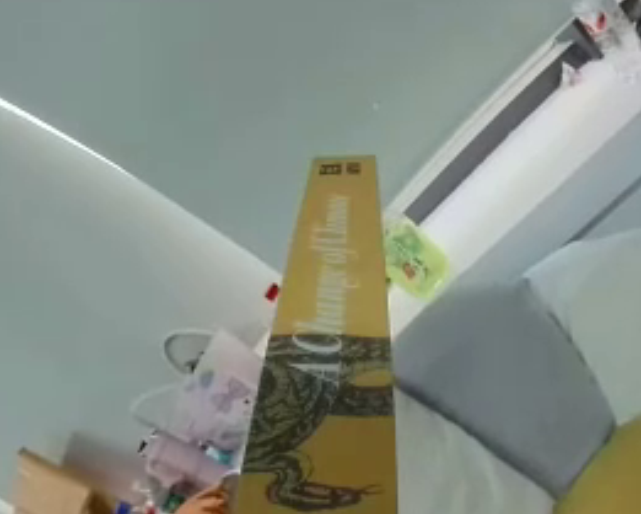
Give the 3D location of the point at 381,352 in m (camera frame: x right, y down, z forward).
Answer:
(0.017, 0.026, 0.101)

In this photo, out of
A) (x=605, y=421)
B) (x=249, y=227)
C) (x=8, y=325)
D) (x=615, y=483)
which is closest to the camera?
(x=615, y=483)

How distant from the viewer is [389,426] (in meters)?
0.084

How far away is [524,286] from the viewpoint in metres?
0.498

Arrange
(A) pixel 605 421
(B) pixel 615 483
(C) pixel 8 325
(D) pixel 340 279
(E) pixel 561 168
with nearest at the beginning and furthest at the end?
1. (D) pixel 340 279
2. (B) pixel 615 483
3. (A) pixel 605 421
4. (E) pixel 561 168
5. (C) pixel 8 325

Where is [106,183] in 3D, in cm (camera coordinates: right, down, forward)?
(-48.4, -19.3, 83.7)

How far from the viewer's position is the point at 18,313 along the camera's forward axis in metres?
0.916

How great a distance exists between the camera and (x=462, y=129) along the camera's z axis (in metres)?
0.716

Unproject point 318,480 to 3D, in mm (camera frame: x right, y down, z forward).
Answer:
(-1, 50, 73)

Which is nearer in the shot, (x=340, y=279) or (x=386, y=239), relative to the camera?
(x=340, y=279)

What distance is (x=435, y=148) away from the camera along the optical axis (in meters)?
0.730

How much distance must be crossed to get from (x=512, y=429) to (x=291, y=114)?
0.640m

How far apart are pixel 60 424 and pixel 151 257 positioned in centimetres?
73.6

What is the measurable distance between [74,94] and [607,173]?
959 mm

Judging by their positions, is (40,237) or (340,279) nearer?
(340,279)

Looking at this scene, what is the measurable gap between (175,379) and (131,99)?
2.374ft

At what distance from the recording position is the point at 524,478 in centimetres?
37.8

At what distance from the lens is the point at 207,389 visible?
2.831ft

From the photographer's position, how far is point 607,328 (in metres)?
0.409

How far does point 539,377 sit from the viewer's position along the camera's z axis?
0.415 meters

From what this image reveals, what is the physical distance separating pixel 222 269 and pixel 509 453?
2.432 ft

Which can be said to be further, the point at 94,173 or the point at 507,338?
the point at 94,173

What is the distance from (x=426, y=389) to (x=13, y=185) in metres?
1.033
